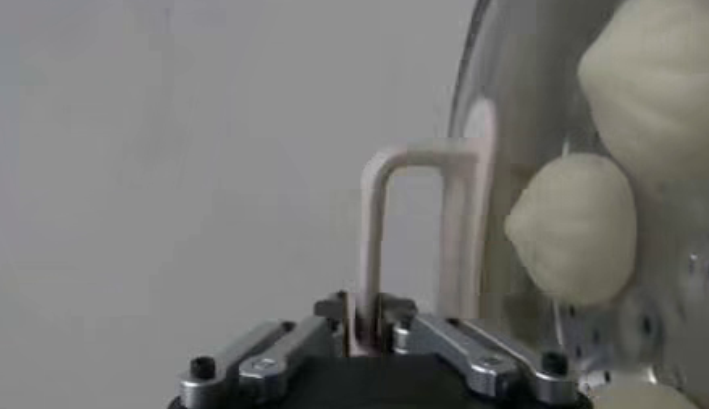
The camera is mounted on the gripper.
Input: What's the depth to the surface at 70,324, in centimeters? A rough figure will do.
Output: 52 cm
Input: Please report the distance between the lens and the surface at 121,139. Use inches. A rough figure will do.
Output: 19 in
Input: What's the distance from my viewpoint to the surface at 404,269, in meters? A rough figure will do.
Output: 0.53 m
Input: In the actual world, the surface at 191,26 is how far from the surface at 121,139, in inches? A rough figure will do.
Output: 5 in
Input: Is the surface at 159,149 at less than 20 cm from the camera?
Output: no
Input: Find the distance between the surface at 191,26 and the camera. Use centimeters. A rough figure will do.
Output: 48 cm
